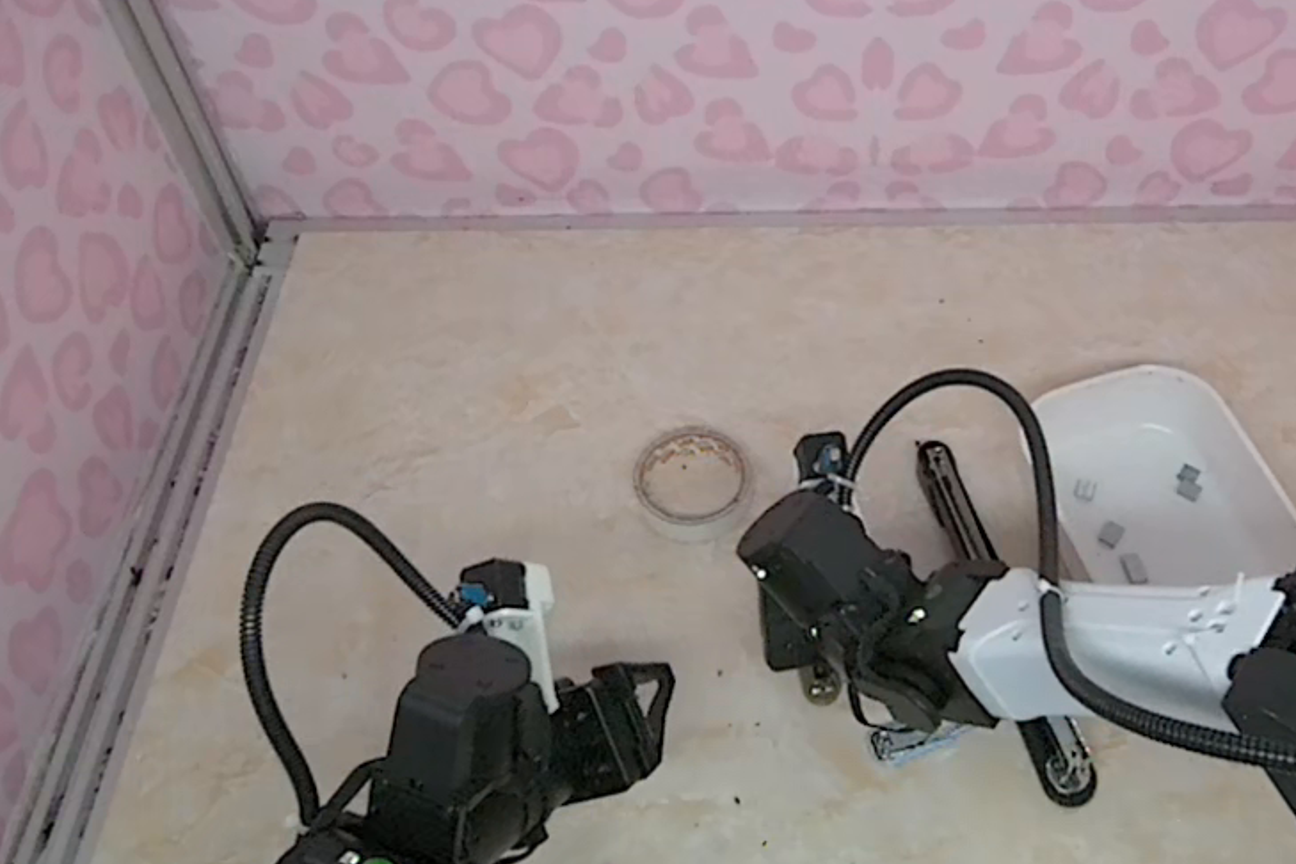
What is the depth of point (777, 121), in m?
1.186
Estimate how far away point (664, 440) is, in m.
1.058
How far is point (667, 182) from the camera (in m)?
1.236
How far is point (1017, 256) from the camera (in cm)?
121.2
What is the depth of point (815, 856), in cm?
87.0
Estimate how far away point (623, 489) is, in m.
1.045
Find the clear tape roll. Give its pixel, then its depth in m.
(688, 473), 1.056 m
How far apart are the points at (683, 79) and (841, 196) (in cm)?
19.5
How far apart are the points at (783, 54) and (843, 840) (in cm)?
62.7
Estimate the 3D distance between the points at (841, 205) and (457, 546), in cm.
47.6
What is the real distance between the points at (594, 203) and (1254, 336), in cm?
61.2
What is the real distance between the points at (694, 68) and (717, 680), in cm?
51.5
